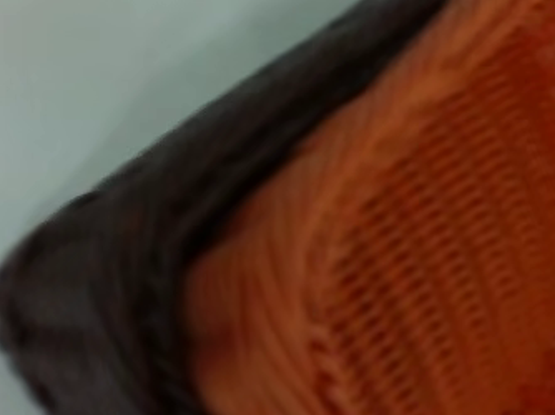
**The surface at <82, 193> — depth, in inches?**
Around 12.0 in.

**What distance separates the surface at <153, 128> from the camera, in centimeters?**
Somewhere near 32.4 cm.

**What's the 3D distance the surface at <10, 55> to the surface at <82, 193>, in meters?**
I get 0.045 m.

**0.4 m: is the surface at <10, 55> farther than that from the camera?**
Nope

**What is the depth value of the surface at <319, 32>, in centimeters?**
The surface at <319, 32> sits about 36.6 cm away.

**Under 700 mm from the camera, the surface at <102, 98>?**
Yep

